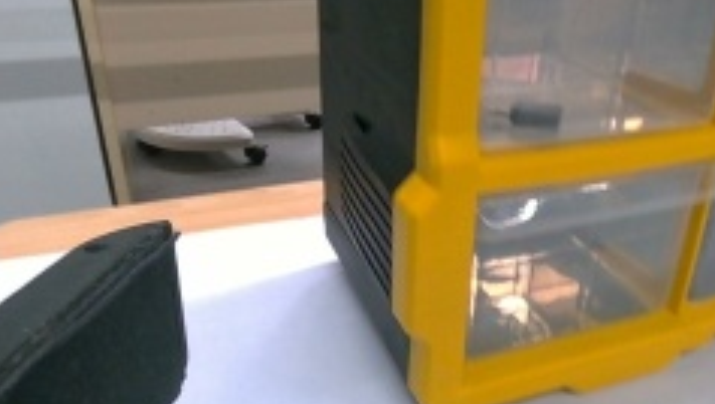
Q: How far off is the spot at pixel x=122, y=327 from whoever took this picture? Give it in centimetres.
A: 8.1 cm
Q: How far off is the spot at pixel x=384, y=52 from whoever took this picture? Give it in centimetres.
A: 24.5 cm
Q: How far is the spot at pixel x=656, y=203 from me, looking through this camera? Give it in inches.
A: 9.9 in
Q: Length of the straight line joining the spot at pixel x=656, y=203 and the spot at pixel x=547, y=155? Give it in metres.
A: 0.056 m
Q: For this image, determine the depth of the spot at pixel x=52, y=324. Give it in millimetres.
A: 70 mm
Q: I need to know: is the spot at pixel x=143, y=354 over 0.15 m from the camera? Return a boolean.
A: false
